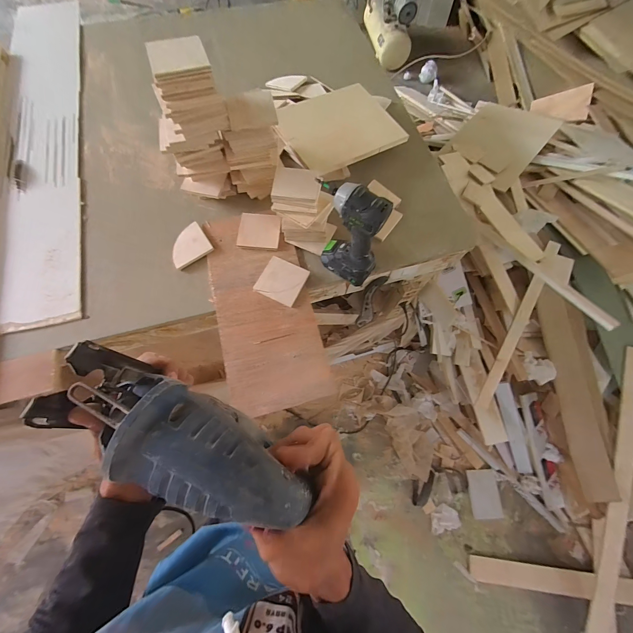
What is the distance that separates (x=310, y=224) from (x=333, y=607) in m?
0.610

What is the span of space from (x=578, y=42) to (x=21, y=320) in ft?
8.263

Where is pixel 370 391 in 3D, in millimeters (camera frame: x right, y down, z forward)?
(252, 352, 1369)

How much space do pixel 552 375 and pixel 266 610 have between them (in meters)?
1.235

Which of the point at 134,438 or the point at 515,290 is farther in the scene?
the point at 515,290

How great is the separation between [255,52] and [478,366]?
1.478m

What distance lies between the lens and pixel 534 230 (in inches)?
43.07

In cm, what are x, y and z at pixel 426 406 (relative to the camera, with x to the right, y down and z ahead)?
(49.1, 40.2, 130.1)

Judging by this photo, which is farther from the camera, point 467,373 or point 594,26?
point 594,26

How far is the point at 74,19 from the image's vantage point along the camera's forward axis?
95.0 centimetres

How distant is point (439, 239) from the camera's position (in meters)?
0.745

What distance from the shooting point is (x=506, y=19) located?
158.9 cm

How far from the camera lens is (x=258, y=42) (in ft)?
3.484

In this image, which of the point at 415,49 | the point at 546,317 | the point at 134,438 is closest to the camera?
the point at 134,438

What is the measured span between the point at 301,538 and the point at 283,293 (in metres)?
0.511

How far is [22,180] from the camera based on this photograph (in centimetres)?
74.2

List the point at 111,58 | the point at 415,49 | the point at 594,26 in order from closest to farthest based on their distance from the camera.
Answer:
the point at 111,58
the point at 594,26
the point at 415,49

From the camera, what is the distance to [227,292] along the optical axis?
2.206 ft

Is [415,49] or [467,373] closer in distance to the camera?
[467,373]

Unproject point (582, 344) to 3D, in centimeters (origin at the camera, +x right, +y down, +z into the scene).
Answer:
(100.2, 10.4, 110.1)

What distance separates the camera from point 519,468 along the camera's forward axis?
4.056 feet

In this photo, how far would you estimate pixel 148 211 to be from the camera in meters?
0.745

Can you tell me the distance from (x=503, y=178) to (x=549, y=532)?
1.441 m
